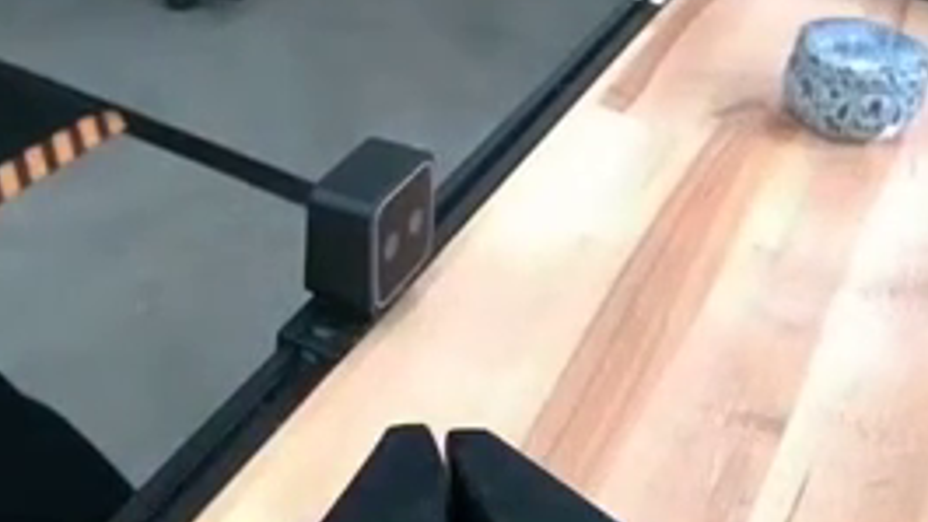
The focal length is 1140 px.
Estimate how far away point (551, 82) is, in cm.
55.4
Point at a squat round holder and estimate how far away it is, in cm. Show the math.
Pixel: (856, 85)
Edge pixels: (790, 59), (923, 104)
Apparent size = √((923 − 790)² + (104 − 59)²) = 140 px
Actual size ≈ 6.2 cm
Depth = focal length × actual size / apparent size = 1140 × 6.2 / 140 = 50.5 cm
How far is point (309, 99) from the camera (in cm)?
213.2
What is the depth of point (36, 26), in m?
2.303
